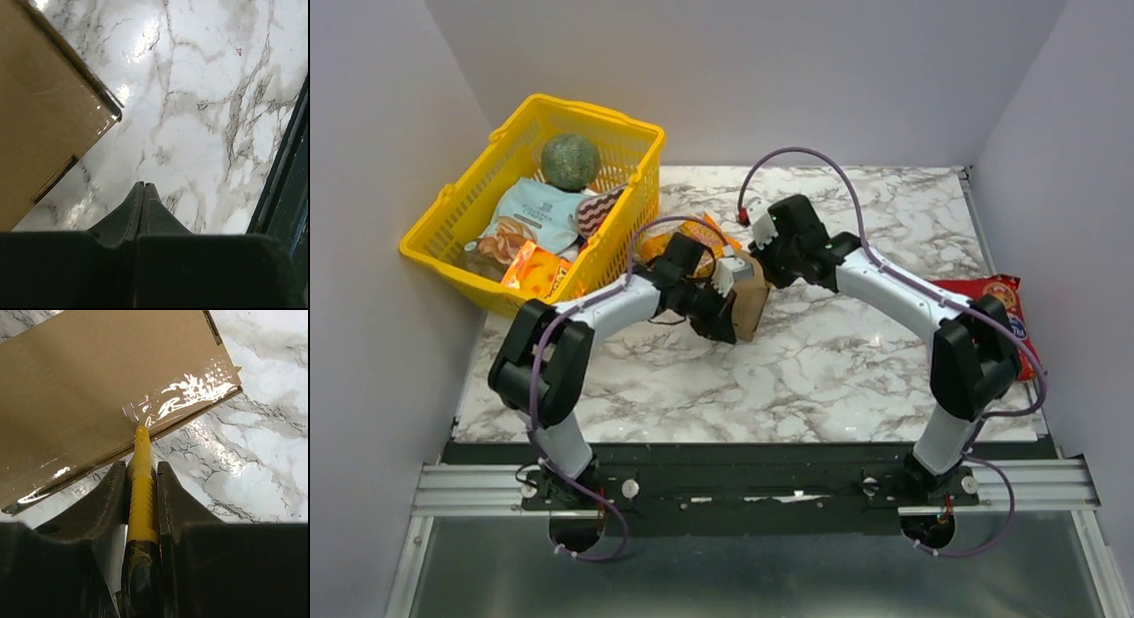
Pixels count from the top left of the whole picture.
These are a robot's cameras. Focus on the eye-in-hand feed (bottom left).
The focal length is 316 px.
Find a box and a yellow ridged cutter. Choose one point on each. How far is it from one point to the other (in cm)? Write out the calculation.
Box: at (82, 385), depth: about 19.6 cm
Yellow ridged cutter: at (142, 493), depth: about 11.0 cm
Offset across the image: about 6.4 cm
Depth offset = 19.6 - 11.0 = 8.6 cm
Distance = sqrt(offset across the image^2 + depth offset^2) = sqrt(6.4^2 + 8.6^2) = 10.7 cm
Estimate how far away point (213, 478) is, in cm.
27.6
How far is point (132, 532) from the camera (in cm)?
9.2
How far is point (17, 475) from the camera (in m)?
0.20
